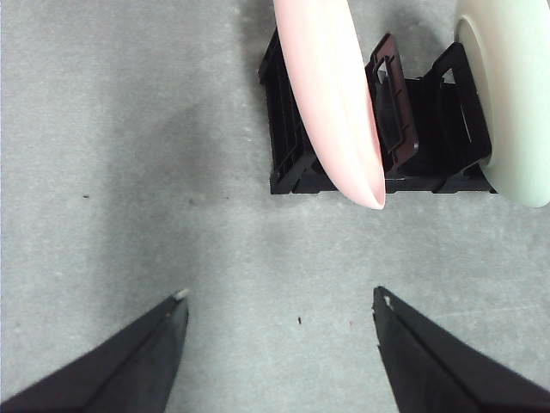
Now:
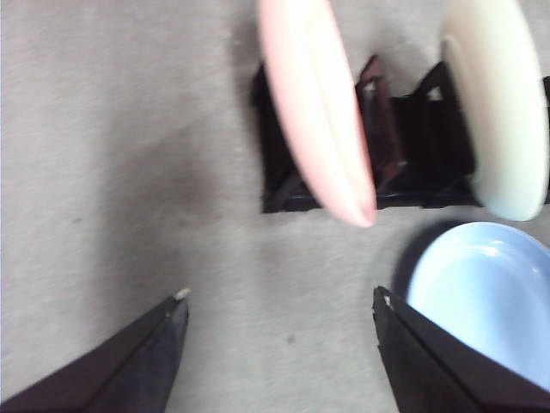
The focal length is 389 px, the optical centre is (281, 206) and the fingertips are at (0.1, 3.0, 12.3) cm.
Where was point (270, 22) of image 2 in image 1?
[284, 2]
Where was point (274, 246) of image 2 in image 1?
[283, 227]
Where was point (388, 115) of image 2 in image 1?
[401, 97]
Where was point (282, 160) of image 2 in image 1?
[292, 141]
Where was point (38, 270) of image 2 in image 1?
[46, 246]
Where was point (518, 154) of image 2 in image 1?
[536, 138]
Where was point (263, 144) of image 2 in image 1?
[272, 124]
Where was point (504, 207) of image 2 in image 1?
[519, 193]
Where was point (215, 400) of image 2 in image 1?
[222, 377]
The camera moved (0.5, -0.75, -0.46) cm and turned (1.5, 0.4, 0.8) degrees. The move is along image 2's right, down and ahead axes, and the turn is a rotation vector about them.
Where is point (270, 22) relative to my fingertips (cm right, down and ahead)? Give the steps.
Same point in image 1: (284, 2)
Lens distortion: small
Corrected for the turn = (284, 2) rotated by (-1.5, -0.4, -0.8) degrees = (279, 15)
Parallax in x = 279 − 270 = 9 px, too small to triangulate
Depth by eye ≈ 20.1 cm
Right of the camera = (x − centre x) × depth / focal length = (270 − 281) × 20.1 / 389 = -0.6 cm
Down from the camera = (y − centre y) × depth / focal length = (22 − 206) × 20.1 / 389 = -9.5 cm
Offset = (right, down, depth) − fingertips = (-0.6, -9.5, 20.1) − (0.1, 3.0, 12.3) = (-0.7, -12.5, 7.8) cm
Between the fingers? no
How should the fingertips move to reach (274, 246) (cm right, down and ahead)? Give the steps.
Same point in image 1: (283, 227)
Lens distortion: small
Corrected for the turn = (283, 227) rotated by (-1.5, -0.4, -0.8) degrees = (281, 237)
Parallax in y = 237 − 246 = -9 px, too small to triangulate
Depth by eye ≈ 32.3 cm
Right of the camera = (x − centre x) × depth / focal length = (274 − 281) × 32.3 / 389 = -0.6 cm
Down from the camera = (y − centre y) × depth / focal length = (246 − 206) × 32.3 / 389 = 3.3 cm
Offset = (right, down, depth) − fingertips = (-0.6, 3.3, 32.3) − (0.1, 3.0, 12.3) = (-0.7, 0.3, 20.0) cm
Between the fingers? no
